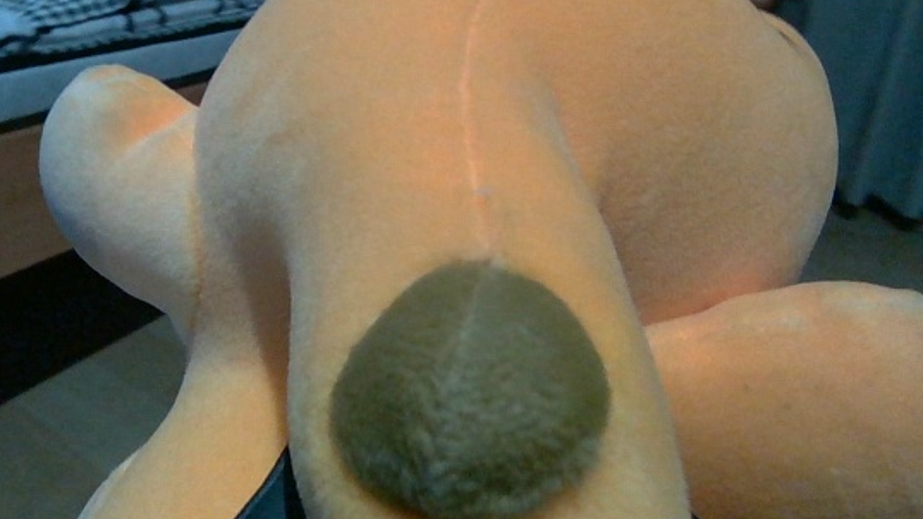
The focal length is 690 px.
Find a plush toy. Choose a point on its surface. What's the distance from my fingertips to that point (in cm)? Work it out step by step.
Where the fingertips would meet: pixel (426, 333), depth ~ 10.0 cm
Plush toy: pixel (511, 136), depth ~ 7.7 cm
Forward = object depth - fingertip depth = 7.7 - 10.0 = -2.3 cm
Right of the fingertips ~ 0.8 cm
Down from the fingertips ~ -2.7 cm
Distance = sqrt(forward**2 + right**2 + down**2) = sqrt((-2.3)**2 + 0.8**2 + (-2.7)**2) = 3.6 cm
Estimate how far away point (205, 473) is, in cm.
9.5
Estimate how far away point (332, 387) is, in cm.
6.8
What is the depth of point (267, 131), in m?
0.095
